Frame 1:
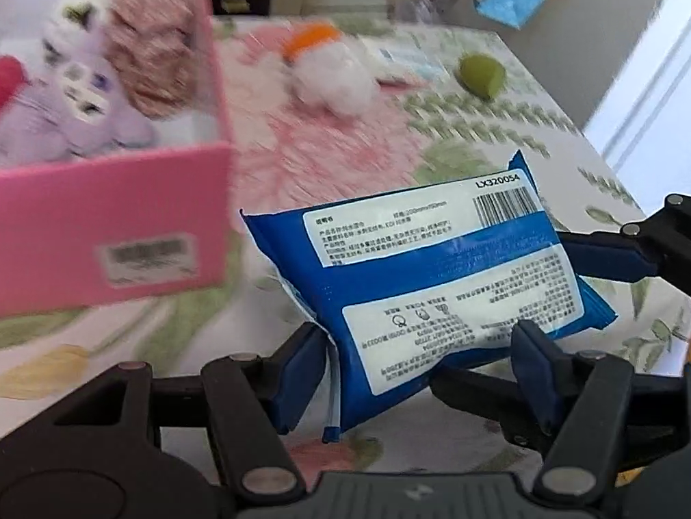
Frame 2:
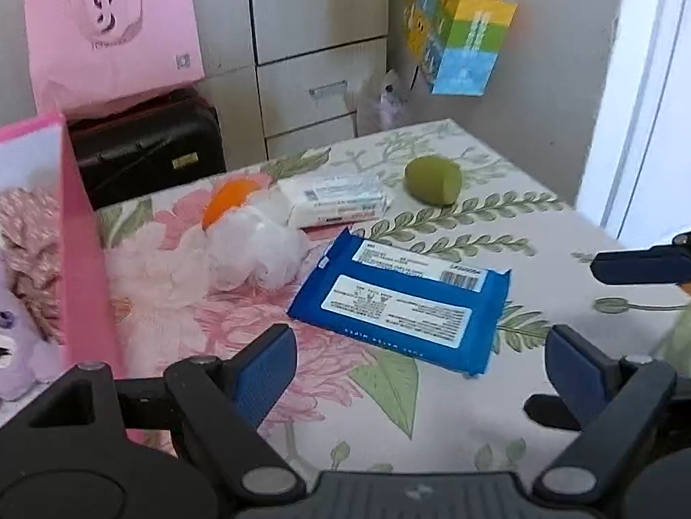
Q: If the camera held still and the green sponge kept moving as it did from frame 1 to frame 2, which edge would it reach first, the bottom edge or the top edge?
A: The bottom edge
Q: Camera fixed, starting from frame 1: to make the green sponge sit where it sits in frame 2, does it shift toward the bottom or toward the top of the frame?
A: Toward the bottom
